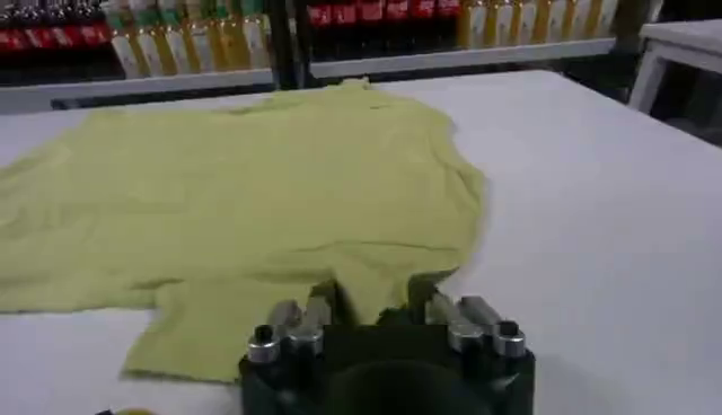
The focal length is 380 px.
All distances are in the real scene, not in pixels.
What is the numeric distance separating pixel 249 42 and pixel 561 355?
103.0cm

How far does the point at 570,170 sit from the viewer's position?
0.307m

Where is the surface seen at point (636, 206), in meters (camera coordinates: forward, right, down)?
(0.265, 0.194, -0.006)

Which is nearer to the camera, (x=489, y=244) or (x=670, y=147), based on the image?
(x=489, y=244)

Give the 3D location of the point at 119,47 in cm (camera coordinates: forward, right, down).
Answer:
(95.3, -63.7, -43.1)

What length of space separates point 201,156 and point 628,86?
3.976 feet

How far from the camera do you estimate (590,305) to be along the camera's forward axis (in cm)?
19.9

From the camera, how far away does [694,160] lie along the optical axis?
310 mm

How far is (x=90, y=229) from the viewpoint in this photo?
0.279 m

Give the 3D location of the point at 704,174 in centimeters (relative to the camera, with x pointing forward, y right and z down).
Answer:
(29.3, 26.9, -3.2)

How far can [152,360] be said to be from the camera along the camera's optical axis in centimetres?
18.3

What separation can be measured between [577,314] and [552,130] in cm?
23.4

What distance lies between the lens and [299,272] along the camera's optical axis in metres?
0.229

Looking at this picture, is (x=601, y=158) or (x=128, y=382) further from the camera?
(x=601, y=158)

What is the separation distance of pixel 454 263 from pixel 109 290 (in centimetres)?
21.0

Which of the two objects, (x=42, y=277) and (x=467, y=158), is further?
(x=467, y=158)

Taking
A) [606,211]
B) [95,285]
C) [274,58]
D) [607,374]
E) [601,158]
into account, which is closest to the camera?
[607,374]

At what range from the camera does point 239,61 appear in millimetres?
1001

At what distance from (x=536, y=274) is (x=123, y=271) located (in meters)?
0.256

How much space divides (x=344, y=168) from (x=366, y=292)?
0.149 metres

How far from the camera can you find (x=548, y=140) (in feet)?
1.156

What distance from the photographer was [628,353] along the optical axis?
175mm

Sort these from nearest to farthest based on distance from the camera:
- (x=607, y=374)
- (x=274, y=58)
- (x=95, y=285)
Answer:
(x=607, y=374)
(x=95, y=285)
(x=274, y=58)
